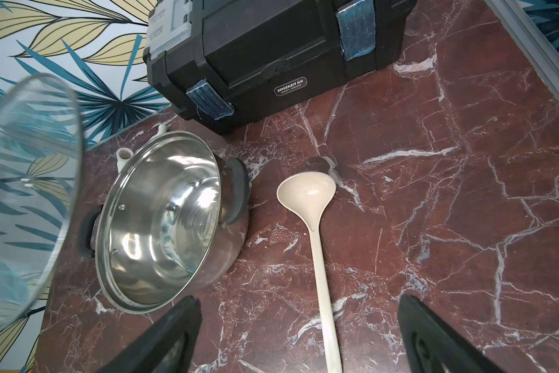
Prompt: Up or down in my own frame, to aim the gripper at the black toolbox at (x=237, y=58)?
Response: The gripper should go up.

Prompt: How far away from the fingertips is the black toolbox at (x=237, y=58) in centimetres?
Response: Looks like 32.4 cm.

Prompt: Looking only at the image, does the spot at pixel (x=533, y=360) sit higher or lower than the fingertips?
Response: The spot at pixel (x=533, y=360) is lower in the image.

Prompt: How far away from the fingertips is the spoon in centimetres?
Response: Looks like 24.2 cm.

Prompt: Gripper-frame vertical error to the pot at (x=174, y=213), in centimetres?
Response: Move the gripper 16.3 cm down.

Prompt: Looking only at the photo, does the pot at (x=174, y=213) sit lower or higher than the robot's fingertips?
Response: In the photo, the pot at (x=174, y=213) appears higher than the robot's fingertips.

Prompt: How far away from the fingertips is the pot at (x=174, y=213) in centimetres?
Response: Looks like 44.2 cm.

